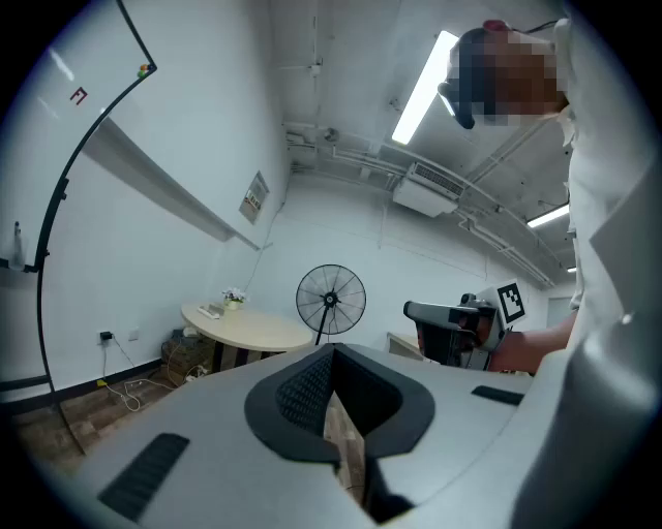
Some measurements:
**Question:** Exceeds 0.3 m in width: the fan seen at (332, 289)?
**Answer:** Yep

